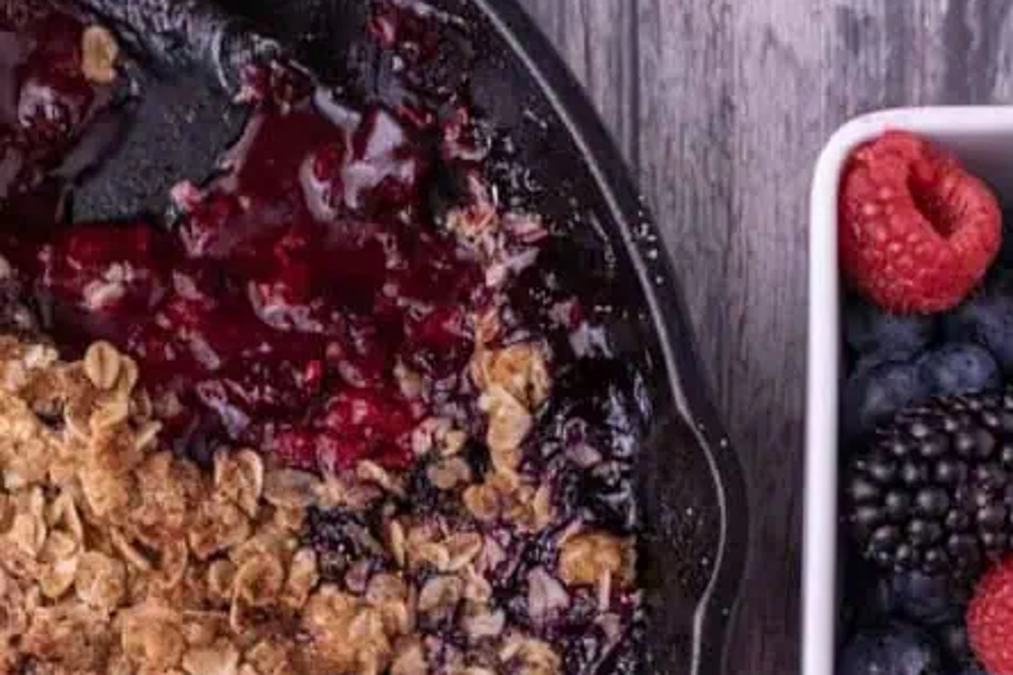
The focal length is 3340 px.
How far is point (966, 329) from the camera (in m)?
0.421
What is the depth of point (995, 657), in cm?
40.3
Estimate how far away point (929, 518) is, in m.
0.398
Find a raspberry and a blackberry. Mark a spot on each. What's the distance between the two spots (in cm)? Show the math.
Raspberry: at (916, 224), depth ≈ 40.6 cm
Blackberry: at (957, 484), depth ≈ 39.8 cm
Difference in the image plane ≈ 3.2 cm
Depth difference = 40.6 − 39.8 = 0.8 cm
Straight-line distance = √(difference in the image plane² + depth difference²) = √(3.2² + 0.8²) = 3.3 cm
